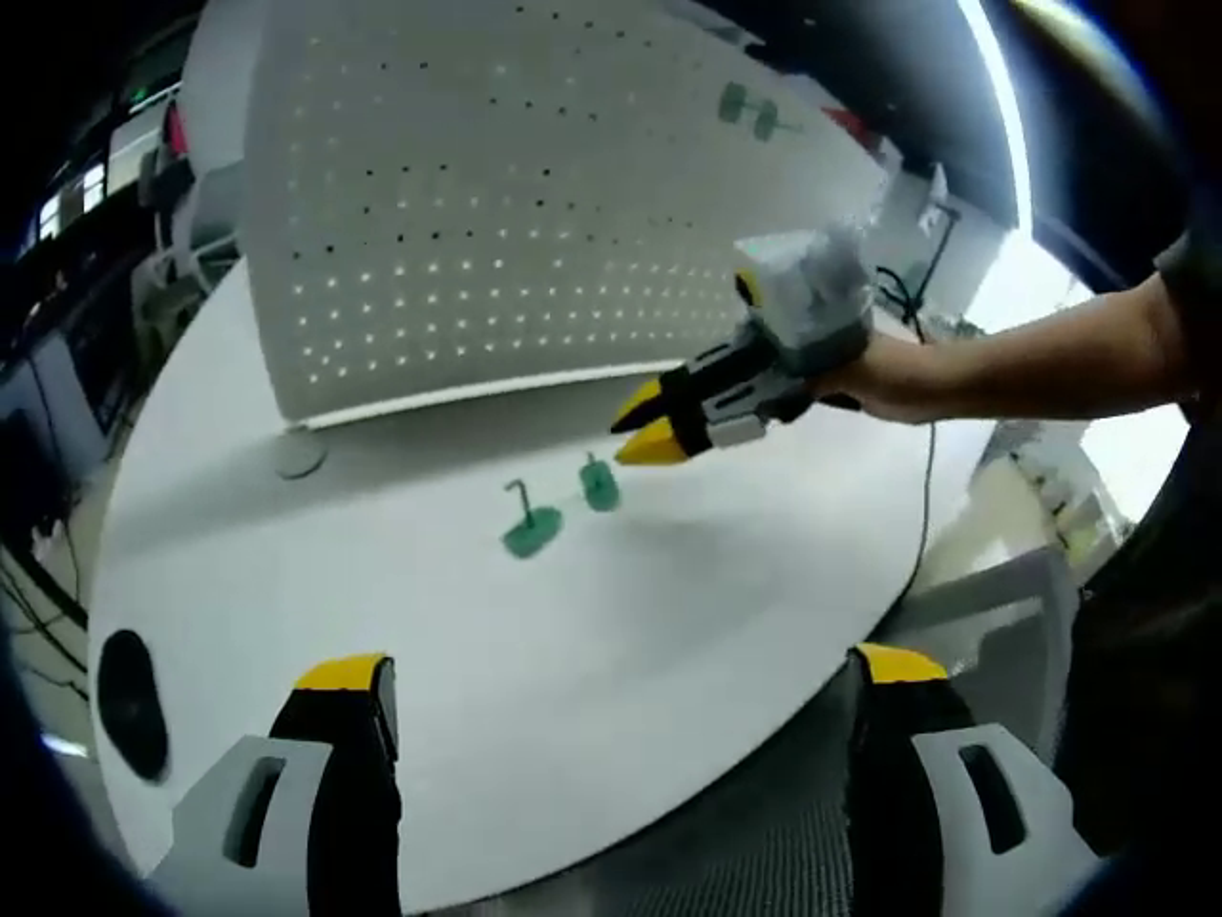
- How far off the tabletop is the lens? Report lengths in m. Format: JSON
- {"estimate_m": 0.232}
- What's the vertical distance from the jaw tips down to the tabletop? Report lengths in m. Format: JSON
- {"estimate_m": 0.111}
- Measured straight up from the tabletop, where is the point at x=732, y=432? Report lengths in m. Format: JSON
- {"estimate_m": 0.106}
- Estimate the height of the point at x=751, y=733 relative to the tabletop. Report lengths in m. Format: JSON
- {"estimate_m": 0.000}
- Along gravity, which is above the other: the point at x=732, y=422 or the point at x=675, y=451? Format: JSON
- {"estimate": "point at x=732, y=422"}
